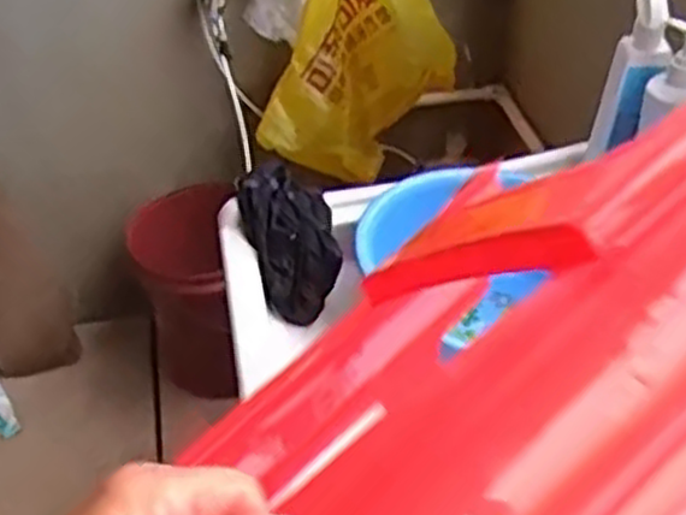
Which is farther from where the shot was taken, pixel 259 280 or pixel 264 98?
pixel 264 98

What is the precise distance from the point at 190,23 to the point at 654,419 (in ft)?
5.841

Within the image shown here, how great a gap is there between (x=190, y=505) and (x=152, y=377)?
6.228ft

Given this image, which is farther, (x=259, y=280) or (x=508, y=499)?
(x=259, y=280)

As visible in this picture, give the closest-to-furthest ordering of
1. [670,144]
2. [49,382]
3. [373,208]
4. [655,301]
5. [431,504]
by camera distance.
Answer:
[431,504], [655,301], [670,144], [373,208], [49,382]

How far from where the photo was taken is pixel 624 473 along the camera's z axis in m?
0.315

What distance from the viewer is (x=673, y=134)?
0.417 metres

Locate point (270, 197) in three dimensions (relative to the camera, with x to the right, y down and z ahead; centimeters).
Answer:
(-9.1, -7.3, 111.0)

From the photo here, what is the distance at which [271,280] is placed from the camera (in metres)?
1.081

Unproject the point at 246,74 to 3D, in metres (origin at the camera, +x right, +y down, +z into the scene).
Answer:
(-0.192, -0.360, 1.790)

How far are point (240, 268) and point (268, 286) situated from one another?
0.041 metres

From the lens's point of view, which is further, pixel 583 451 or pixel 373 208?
pixel 373 208

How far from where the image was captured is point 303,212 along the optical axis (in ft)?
3.669

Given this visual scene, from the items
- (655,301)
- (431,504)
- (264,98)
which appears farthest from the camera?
(264,98)

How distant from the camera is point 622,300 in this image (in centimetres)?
34.7

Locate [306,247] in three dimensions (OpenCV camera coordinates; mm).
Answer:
(-44, -11, 1056)

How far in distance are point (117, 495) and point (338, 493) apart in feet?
0.259

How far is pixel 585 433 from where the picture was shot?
1.044 feet

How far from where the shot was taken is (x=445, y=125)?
2.047 m

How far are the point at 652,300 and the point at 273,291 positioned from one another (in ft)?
2.501

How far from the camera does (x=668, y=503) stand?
316mm

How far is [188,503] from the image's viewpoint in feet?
1.043

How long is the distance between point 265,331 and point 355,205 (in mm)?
207
